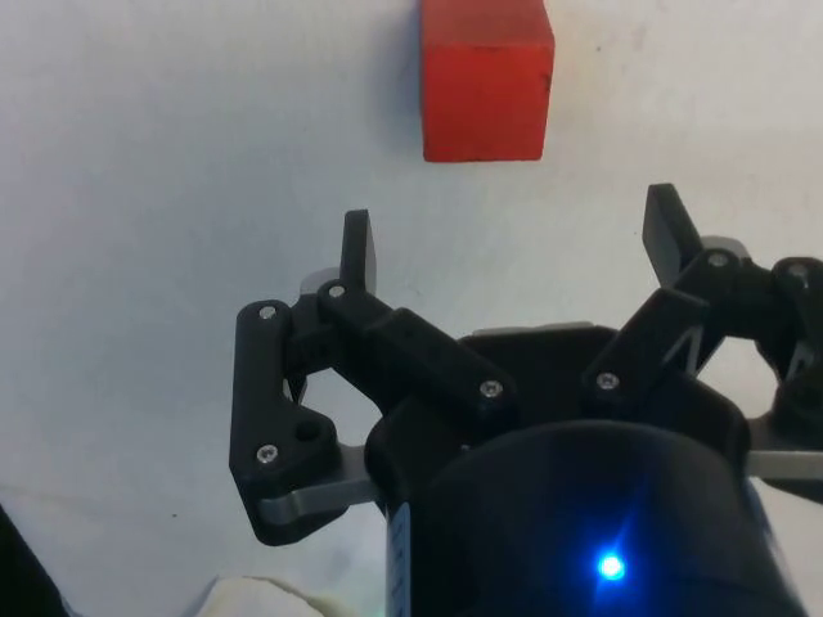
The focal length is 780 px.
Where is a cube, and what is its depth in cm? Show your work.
Position in the image: (486, 79)
Edges: (421, 80), (551, 80)
Span in the image = 551 − 421 = 130 px
Physical span ≈ 4.9 cm
Depth = focal length × physical span / span in the image = 780 × 4.9 / 130 = 29.4 cm
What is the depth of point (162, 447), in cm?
52.3
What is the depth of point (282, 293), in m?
0.432
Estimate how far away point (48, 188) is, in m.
0.383
